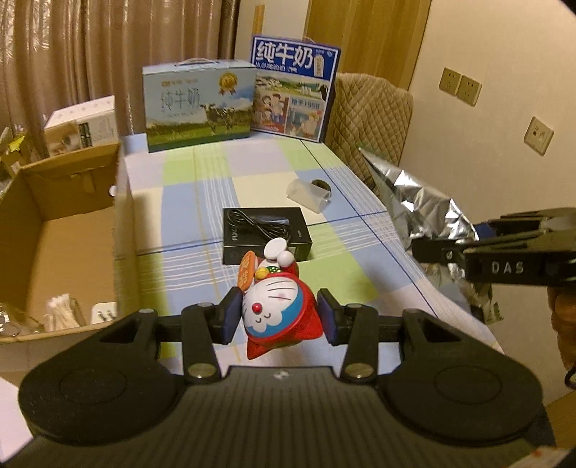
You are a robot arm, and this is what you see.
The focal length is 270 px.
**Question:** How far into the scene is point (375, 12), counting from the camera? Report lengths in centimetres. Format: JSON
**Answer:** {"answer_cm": 62.8}

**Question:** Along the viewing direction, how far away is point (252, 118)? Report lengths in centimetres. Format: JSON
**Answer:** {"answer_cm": 71.9}

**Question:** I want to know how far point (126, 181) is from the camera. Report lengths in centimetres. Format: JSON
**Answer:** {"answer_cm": 38.5}

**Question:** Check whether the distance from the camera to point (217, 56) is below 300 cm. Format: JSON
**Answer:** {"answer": true}

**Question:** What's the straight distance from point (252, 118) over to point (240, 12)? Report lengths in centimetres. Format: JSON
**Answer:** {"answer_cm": 90.5}

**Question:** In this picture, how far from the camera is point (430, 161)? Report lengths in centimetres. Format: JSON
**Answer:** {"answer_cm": 91.4}

